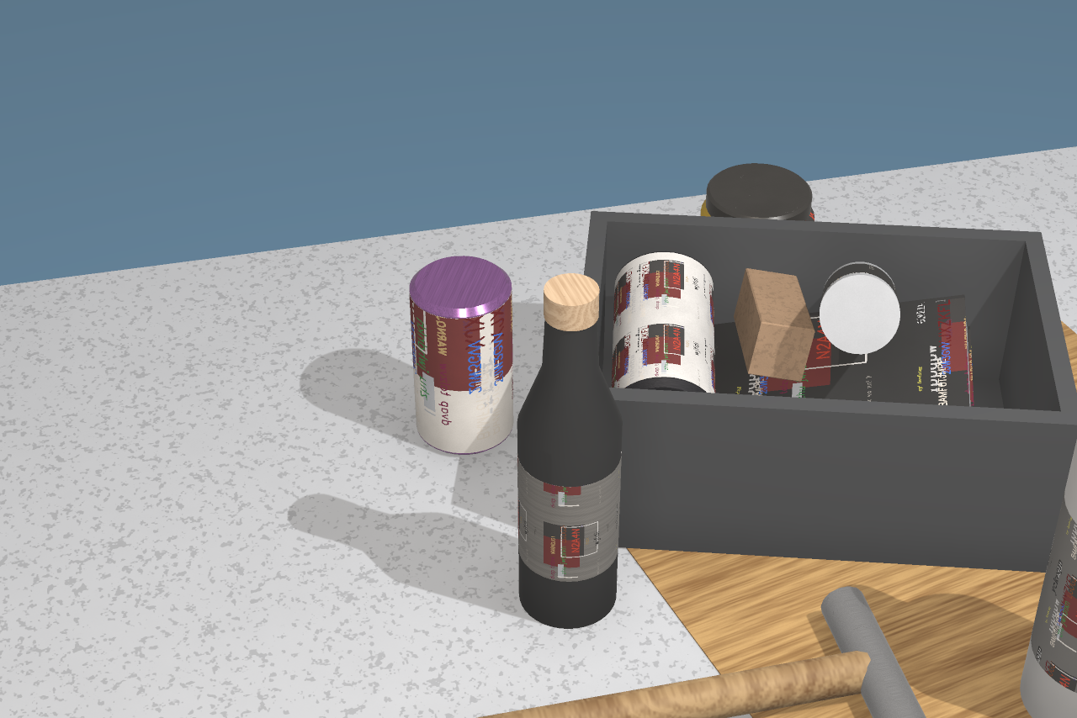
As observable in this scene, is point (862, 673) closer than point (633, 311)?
Yes

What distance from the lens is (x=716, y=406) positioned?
110.6cm

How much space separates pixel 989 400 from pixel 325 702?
51.1 centimetres

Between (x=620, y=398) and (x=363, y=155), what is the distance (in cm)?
206.7

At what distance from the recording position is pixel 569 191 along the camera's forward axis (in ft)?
9.945

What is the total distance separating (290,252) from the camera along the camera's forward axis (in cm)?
144.1

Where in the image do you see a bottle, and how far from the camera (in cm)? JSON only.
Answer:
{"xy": [569, 467], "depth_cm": 105.0}

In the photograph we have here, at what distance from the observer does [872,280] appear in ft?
3.668

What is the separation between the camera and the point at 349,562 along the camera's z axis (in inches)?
46.27

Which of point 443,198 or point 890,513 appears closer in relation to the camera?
point 890,513

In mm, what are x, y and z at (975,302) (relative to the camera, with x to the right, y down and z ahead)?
(297, -39, 1273)

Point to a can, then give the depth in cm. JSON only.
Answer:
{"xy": [664, 324], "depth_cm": 118.9}

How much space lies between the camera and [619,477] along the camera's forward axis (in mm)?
1084

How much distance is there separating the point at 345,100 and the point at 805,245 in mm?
2100

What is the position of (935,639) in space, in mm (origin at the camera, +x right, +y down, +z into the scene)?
(237, 168, 1121)

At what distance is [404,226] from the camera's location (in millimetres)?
2952

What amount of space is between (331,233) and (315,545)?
5.864 feet

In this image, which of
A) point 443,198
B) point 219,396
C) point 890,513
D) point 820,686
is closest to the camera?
point 820,686

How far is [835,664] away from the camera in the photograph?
1.072m
